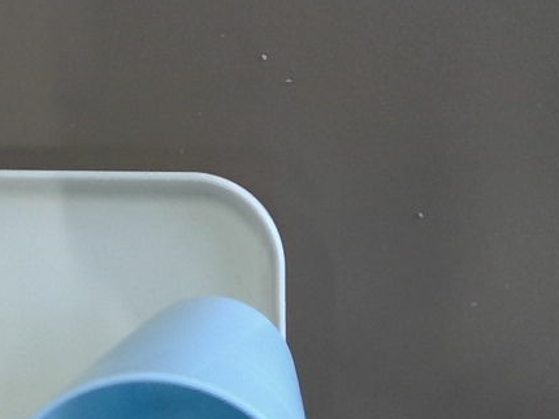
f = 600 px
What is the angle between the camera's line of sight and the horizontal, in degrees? approximately 77 deg
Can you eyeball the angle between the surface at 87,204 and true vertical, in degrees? approximately 90 deg
